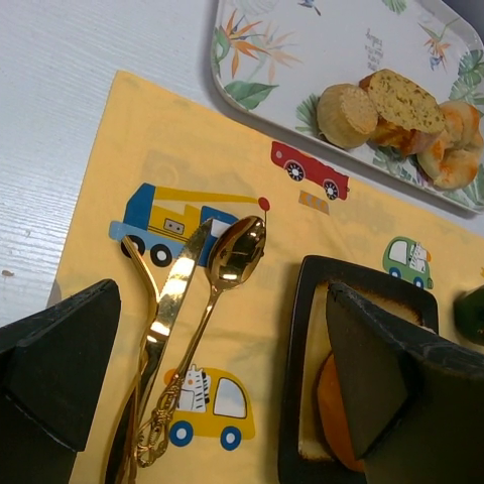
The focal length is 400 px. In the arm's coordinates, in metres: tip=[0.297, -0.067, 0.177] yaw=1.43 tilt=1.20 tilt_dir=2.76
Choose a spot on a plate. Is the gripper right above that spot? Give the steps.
Plate: at (279, 52)
Where the gripper would land: (109, 316)
Gap right in the picture ~ 0.146 m
Gap up in the picture ~ 0.272 m
Picture right, in the arm's axes = (cos(yaw), sin(yaw)) = (cos(1.43), sin(1.43)) = (0.140, 0.990)
Picture up, in the arm's axes = (-sin(yaw), cos(yaw)) = (-0.990, 0.140)
Move = gap right * picture right + gap up * picture up = 0.146 * (0.140, 0.990) + 0.272 * (-0.990, 0.140) = (-0.249, 0.183) m
New position = tip + move = (0.297, -0.067) + (-0.249, 0.183) = (0.048, 0.116) m
Distance to move = sqrt((-0.249)**2 + 0.183**2) = 0.309 m
Lined up (within 0.02 m)? 0.309 >= 0.02, so no
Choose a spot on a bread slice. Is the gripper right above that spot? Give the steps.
Bread slice: at (411, 118)
Where the gripper would land: (109, 316)
Gap right in the picture ~ 0.299 m
Gap up in the picture ~ 0.224 m
Picture right, in the arm's axes = (cos(yaw), sin(yaw)) = (cos(1.43), sin(1.43)) = (0.140, 0.990)
Picture up, in the arm's axes = (-sin(yaw), cos(yaw)) = (-0.990, 0.140)
Move = gap right * picture right + gap up * picture up = 0.299 * (0.140, 0.990) + 0.224 * (-0.990, 0.140) = (-0.180, 0.327) m
New position = tip + move = (0.297, -0.067) + (-0.180, 0.327) = (0.117, 0.260) m
Distance to move = sqrt((-0.180)**2 + 0.327**2) = 0.373 m
Lined up (within 0.02 m)? 0.373 >= 0.02, so no
